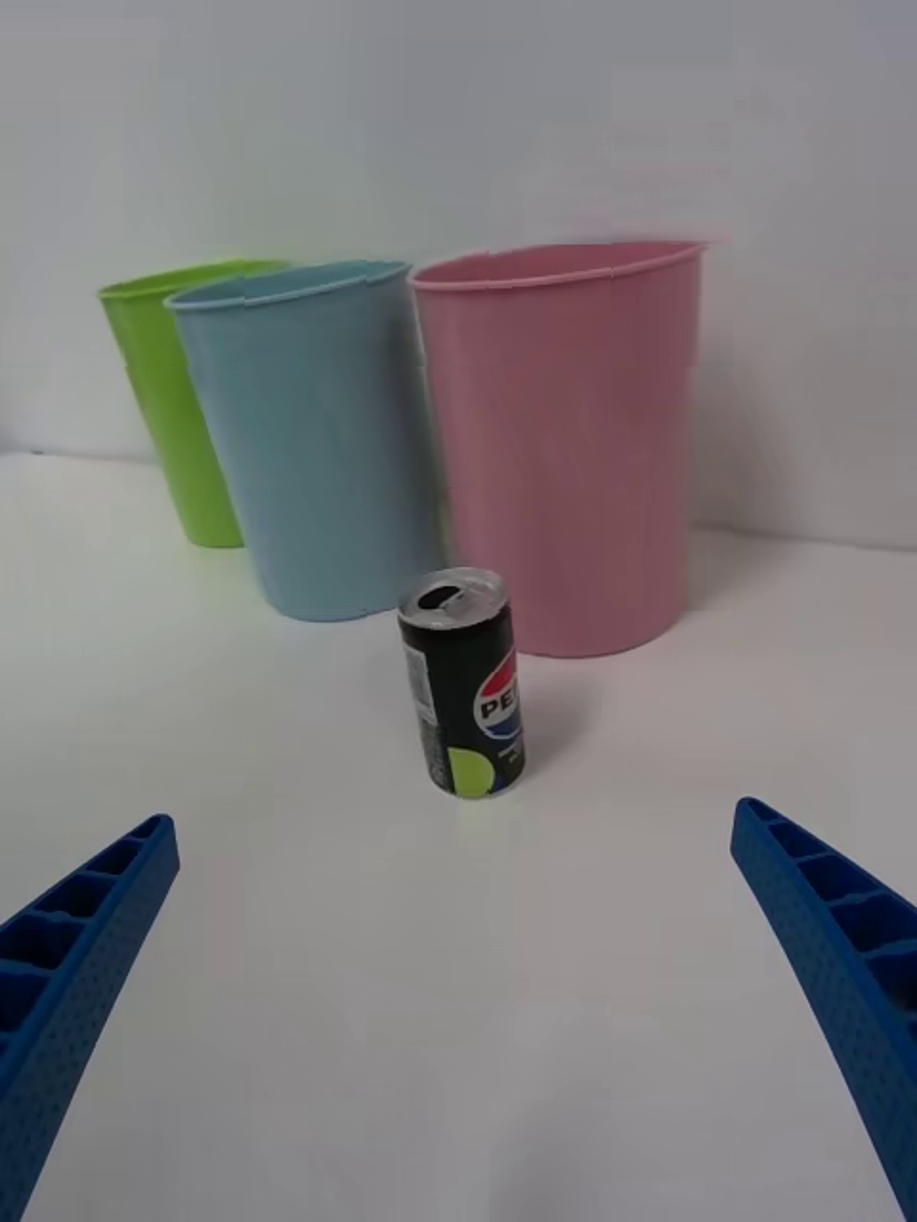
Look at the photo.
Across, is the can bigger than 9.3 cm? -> No.
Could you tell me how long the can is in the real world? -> 11 cm.
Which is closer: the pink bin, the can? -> The can.
